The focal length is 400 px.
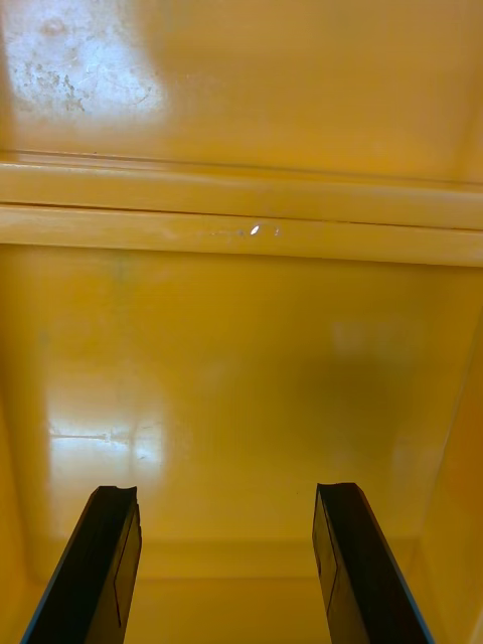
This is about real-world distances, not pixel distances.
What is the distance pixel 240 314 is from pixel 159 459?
11.8 cm

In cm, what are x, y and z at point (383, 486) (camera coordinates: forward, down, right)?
(28.9, 12.8, 11.2)

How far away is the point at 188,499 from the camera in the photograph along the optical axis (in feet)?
0.93

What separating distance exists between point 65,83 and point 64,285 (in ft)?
0.34

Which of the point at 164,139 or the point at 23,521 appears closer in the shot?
the point at 164,139

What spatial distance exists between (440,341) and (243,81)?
0.635 feet

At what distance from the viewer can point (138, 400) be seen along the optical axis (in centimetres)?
25.4

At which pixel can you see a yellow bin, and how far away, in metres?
(243, 382), 0.254 metres

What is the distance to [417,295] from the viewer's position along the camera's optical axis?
0.24 meters

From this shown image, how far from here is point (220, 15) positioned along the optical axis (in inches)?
7.40

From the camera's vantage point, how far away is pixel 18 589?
28.8 centimetres

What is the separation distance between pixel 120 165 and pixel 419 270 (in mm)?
181

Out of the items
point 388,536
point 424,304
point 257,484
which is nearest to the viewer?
point 424,304

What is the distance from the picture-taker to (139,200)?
0.501ft

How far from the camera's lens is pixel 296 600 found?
0.31m

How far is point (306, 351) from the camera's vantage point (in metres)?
0.25

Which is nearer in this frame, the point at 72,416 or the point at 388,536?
the point at 72,416

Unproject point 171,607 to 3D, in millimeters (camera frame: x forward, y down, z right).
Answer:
(298, 225, -46)
